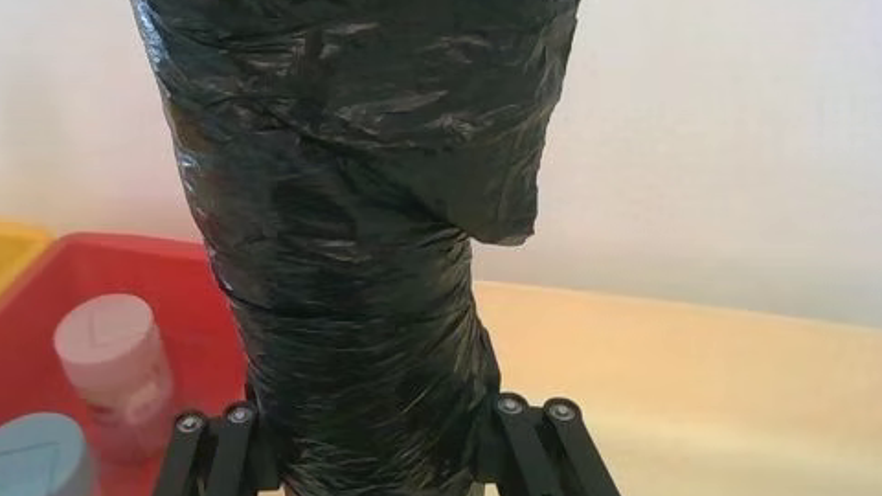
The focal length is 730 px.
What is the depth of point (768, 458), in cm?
36.2
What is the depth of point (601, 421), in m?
0.385
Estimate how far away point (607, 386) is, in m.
0.382
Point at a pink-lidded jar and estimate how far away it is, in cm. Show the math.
Location: (109, 348)
Endpoints: (93, 300), (149, 456)
Size in the image = √((149 - 93)² + (456 - 300)²) = 166 px
Actual size ≈ 8.8 cm
Depth = focal length × actual size / size in the image = 730 × 8.8 / 166 = 38.7 cm
